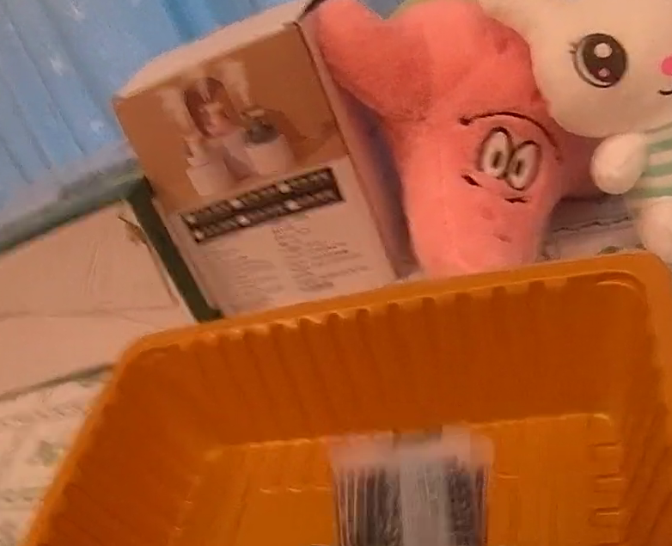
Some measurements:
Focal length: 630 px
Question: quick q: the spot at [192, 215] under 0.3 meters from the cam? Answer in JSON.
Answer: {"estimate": false}

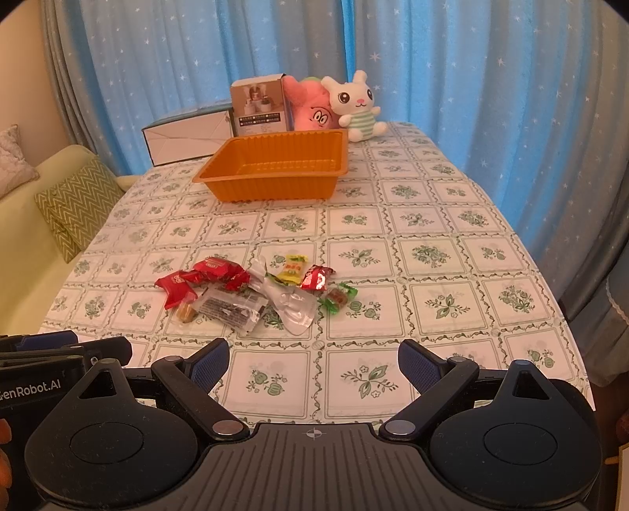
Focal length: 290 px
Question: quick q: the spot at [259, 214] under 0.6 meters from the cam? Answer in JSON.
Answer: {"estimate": true}

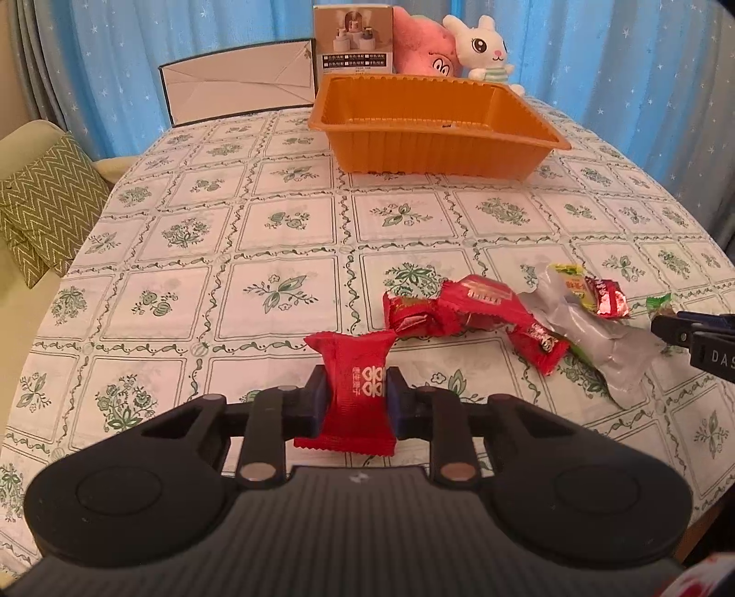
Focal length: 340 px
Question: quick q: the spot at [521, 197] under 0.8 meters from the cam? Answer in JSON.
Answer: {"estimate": true}

